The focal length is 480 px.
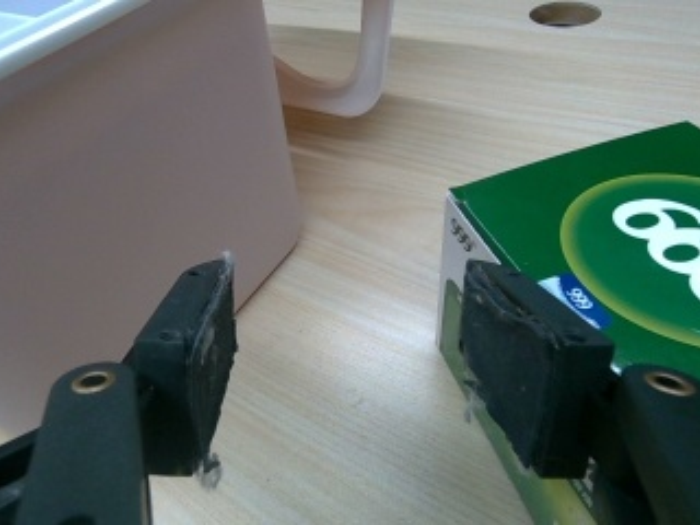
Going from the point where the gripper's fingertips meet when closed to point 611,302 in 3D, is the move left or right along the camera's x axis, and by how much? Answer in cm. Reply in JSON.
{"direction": "right", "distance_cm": 5.7}

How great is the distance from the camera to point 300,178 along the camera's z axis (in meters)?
0.27

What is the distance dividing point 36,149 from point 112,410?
0.08 metres

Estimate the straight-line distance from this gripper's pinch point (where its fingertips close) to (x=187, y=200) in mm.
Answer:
73

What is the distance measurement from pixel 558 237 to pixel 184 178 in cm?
11.1

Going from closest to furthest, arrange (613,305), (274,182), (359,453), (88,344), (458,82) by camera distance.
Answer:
(613,305), (88,344), (359,453), (274,182), (458,82)

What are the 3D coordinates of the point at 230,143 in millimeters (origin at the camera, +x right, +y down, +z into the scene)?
(-42, -42, 165)

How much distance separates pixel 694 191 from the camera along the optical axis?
0.413 feet

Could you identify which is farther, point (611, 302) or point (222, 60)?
point (222, 60)

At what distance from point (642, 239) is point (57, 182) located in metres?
0.14

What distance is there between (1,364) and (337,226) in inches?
6.12

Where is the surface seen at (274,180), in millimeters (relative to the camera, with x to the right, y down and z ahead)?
(-32, -34, 195)

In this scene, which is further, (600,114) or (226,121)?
(600,114)

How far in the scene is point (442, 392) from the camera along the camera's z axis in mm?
176

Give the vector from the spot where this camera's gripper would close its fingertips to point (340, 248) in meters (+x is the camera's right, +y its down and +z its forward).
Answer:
(-0.003, -0.013, 0.116)

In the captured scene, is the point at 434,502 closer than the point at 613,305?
No

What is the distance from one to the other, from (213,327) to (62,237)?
70mm

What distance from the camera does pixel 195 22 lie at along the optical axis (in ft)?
0.45

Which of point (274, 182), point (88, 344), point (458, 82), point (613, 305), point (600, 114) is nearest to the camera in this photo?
point (613, 305)

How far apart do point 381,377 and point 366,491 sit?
41 millimetres

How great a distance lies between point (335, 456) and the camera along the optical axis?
6.37 inches

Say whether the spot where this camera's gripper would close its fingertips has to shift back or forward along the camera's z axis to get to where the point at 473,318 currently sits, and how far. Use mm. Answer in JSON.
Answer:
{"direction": "back", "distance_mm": 19}

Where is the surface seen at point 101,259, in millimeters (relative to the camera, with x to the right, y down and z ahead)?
(-73, -1, 134)

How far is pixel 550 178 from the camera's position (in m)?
0.14

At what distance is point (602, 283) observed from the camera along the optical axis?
0.358ft

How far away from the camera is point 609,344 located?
2.78 inches

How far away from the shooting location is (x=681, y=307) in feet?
0.34
